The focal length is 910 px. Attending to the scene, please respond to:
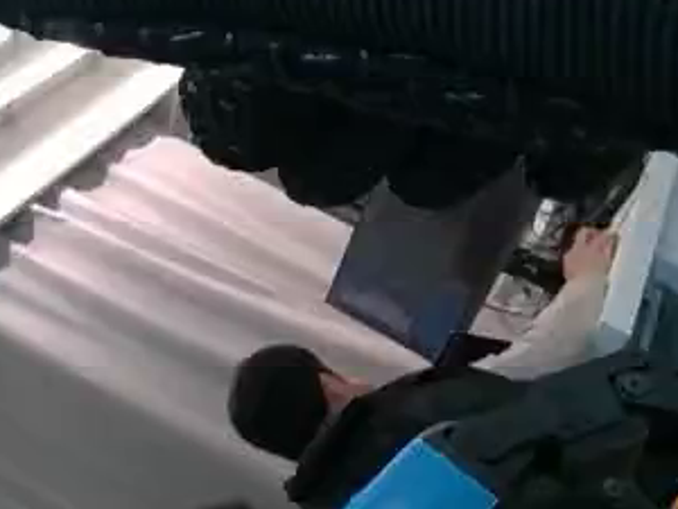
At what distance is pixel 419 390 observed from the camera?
1.309 meters

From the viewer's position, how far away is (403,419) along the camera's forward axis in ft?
4.212

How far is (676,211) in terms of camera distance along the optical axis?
1661mm

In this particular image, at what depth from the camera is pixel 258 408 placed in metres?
1.513

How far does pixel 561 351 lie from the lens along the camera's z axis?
1315mm

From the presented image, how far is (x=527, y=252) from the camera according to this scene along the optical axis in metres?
1.991

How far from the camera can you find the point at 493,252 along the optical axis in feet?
6.272

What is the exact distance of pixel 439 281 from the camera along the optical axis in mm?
1992
